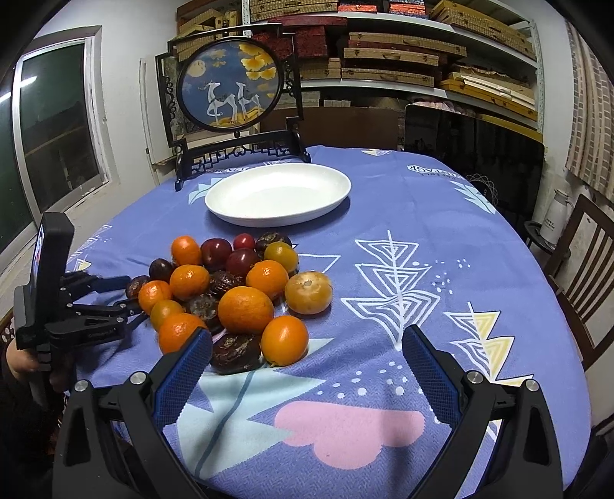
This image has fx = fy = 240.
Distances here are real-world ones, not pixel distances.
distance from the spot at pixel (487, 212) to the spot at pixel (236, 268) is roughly 44.1 cm
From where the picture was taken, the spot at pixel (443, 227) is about 32.1 cm away.
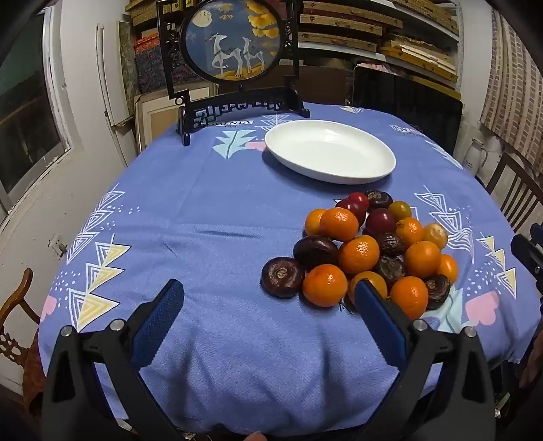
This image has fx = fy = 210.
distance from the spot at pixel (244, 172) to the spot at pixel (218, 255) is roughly 17.6 cm
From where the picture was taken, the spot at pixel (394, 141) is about 46.6 cm away.
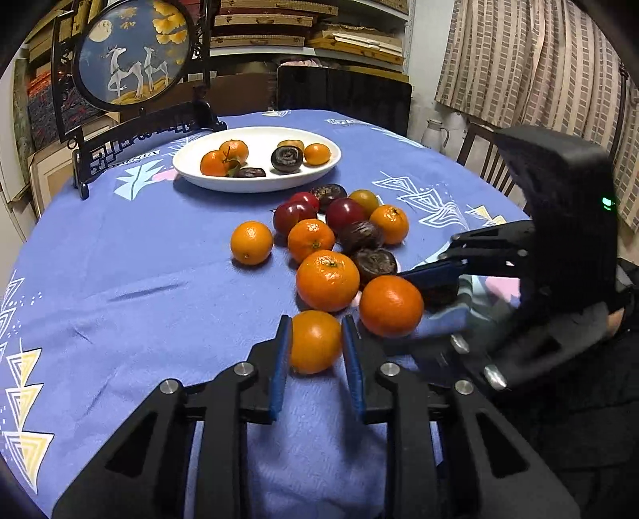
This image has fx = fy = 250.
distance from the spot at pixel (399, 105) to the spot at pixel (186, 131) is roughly 148.9 cm
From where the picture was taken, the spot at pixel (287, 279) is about 19.7 cm away.
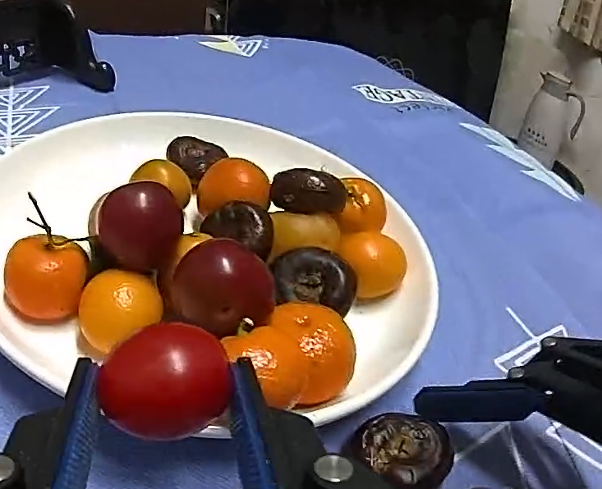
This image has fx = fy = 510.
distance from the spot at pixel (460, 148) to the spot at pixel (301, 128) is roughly 17.2 cm
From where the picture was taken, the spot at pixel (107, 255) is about 20.2 cm away.
